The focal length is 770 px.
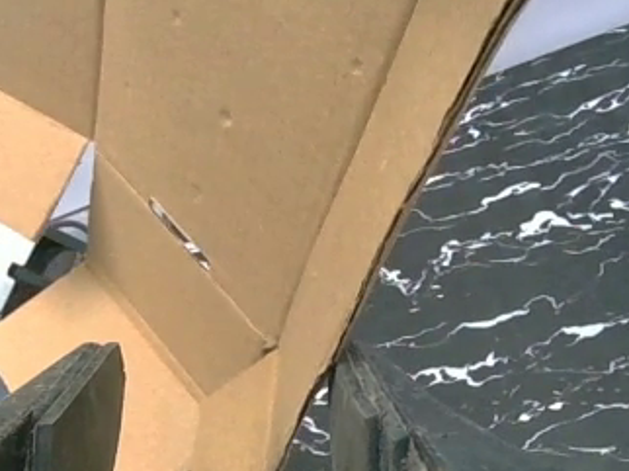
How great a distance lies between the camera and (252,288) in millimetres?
204

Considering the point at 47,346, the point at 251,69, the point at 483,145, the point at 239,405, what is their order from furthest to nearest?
the point at 483,145 > the point at 47,346 > the point at 239,405 > the point at 251,69

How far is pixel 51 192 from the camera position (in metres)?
0.245

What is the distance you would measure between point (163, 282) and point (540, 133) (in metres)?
0.588

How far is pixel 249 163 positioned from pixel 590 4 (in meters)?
0.786

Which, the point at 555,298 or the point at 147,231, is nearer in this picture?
the point at 147,231

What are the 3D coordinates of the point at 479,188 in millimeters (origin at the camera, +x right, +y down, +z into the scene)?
(151, -43, 723)

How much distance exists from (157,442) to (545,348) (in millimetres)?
386

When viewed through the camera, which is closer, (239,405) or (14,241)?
(239,405)

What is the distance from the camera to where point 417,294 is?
649 mm

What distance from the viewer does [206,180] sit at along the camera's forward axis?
0.656 feet

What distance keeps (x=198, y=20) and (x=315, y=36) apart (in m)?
0.036

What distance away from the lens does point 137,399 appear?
0.252m

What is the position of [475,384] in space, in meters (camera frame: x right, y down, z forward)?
(0.116, 0.108, 0.560)

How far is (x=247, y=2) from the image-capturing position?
167 mm

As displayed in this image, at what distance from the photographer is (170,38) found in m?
0.188

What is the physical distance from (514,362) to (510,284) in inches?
3.15

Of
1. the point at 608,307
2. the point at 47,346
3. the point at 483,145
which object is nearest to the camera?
the point at 47,346

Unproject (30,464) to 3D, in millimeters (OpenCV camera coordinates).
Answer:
(-35, 28, 92)

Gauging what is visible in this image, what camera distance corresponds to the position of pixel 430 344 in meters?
0.601

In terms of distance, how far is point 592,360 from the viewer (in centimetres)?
54.3

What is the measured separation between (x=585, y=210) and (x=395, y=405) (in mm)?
587
